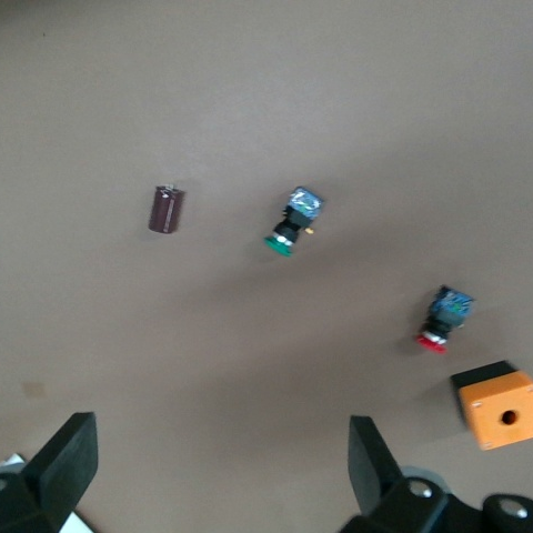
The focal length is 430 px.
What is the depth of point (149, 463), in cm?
61.2
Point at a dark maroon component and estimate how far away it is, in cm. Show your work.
Pixel: (169, 199)
Endpoints: (161, 233), (171, 186)
Span in pixels = √((171 - 161)² + (233 - 186)²) = 48 px
Actual span ≈ 5.5 cm
Depth = focal length × actual span / span in pixels = 430 × 5.5 / 48 = 49.3 cm
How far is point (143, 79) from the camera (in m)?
0.487
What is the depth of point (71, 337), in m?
0.568
